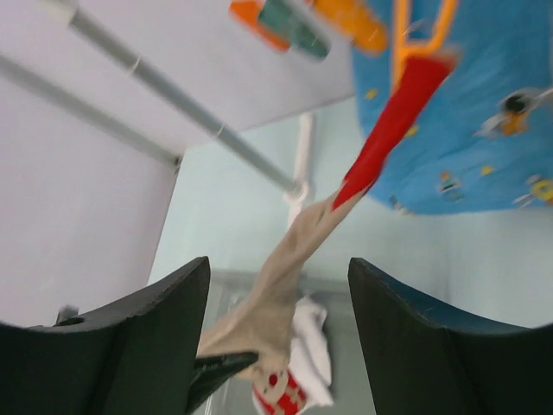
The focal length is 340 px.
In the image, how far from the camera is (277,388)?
526 mm

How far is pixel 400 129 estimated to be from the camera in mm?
143

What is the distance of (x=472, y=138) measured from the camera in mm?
418

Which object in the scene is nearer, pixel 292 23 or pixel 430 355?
pixel 430 355

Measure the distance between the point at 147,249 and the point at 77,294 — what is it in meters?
0.223

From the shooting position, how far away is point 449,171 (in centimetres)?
46.8

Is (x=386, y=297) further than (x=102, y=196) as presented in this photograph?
No

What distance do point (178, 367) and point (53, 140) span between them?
36.15 inches

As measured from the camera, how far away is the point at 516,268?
1.413 feet

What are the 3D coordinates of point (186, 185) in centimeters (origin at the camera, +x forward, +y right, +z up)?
(95.6, -24.8, 10.6)

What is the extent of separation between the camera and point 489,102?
1.190ft

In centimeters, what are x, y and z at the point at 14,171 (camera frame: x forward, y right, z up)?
(75.6, -58.6, 12.0)

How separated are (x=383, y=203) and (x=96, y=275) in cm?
74.5

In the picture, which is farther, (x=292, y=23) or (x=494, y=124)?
(x=494, y=124)

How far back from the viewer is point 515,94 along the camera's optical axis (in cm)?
34.0

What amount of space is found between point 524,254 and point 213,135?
0.447m

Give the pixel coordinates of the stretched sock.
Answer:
(294, 252)

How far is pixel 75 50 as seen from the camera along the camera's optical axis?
0.698 metres
